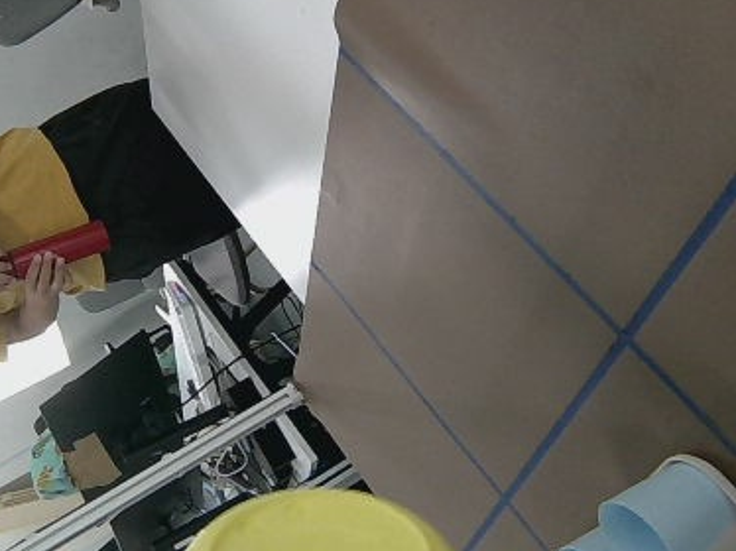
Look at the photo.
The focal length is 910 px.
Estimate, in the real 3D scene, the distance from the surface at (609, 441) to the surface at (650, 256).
9.3 inches
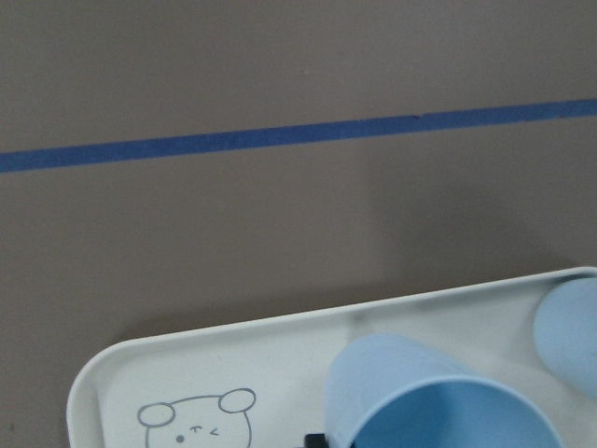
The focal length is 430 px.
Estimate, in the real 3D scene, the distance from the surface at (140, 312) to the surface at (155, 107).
4.2 inches
